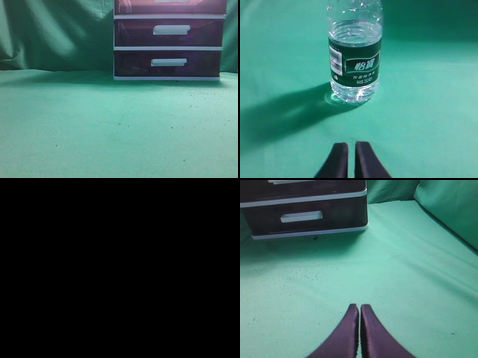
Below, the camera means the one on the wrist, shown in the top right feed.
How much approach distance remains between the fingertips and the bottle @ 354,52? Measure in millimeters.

Estimated 172mm.

